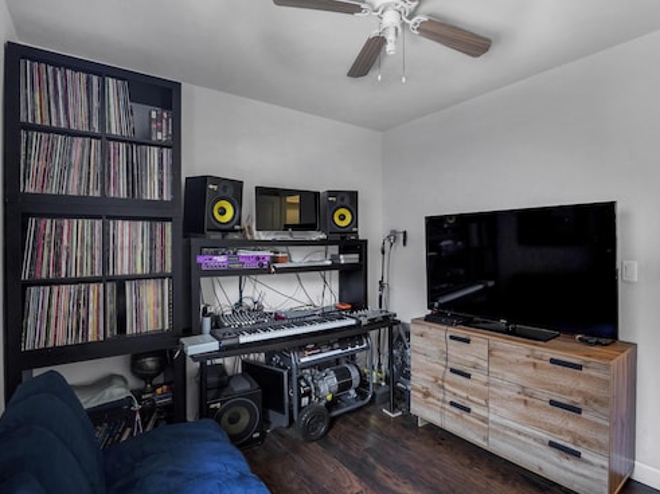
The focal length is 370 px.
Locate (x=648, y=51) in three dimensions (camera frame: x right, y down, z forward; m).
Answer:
(1.76, -1.08, 1.87)

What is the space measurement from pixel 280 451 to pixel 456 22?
107 inches

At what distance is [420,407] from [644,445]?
132cm

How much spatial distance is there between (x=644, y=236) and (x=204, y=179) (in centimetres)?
264

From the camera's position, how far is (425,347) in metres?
2.54

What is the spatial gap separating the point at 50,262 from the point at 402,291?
2584 mm

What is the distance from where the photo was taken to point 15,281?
1.97 metres

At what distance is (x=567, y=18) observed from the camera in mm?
1783

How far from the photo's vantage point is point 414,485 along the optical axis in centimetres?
200

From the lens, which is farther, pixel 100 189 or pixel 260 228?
pixel 260 228

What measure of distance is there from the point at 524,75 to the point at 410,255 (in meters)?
1.70

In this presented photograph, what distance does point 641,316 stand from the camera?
1.88 metres

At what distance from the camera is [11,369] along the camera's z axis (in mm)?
1962

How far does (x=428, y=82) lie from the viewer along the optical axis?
8.43 ft

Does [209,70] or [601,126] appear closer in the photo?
[601,126]

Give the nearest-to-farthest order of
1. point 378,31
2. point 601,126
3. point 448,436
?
point 378,31
point 601,126
point 448,436

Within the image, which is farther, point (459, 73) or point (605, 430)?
point (459, 73)

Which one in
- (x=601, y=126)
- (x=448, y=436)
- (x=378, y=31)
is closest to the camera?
(x=378, y=31)

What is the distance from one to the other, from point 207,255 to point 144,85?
1.08 metres

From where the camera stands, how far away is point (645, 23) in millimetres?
1781

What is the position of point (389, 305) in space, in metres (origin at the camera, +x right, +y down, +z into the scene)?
(0.61, 0.59, 3.63)

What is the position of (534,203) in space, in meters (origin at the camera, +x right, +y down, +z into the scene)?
(1.41, -0.30, 2.40)

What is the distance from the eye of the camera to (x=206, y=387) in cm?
229
